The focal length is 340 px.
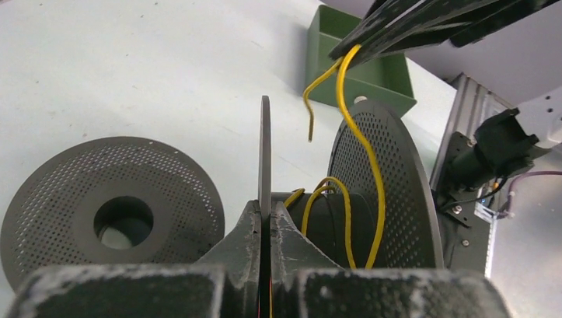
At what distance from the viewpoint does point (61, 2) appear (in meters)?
0.52

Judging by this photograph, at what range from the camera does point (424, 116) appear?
66.7cm

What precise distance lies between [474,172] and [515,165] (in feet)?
0.21

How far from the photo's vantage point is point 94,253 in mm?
297

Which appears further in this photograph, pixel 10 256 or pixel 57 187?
pixel 57 187

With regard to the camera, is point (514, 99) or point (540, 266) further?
point (514, 99)

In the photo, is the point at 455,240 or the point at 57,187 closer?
the point at 57,187

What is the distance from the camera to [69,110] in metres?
0.43

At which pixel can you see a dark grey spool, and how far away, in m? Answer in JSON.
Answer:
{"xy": [410, 192], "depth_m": 0.138}

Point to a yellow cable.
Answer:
[364,141]

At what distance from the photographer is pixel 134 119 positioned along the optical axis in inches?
18.01

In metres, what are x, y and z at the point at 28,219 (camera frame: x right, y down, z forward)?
(-0.229, 0.055, 0.293)

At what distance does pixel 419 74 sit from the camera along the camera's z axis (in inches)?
29.06

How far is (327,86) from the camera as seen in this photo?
1.834ft

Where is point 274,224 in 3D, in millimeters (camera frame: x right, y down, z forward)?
(-2, 21, 109)

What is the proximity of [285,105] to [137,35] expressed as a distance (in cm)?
26.7

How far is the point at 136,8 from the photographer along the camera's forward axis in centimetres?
57.0

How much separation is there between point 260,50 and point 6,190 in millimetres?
434

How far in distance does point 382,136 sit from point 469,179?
473 mm
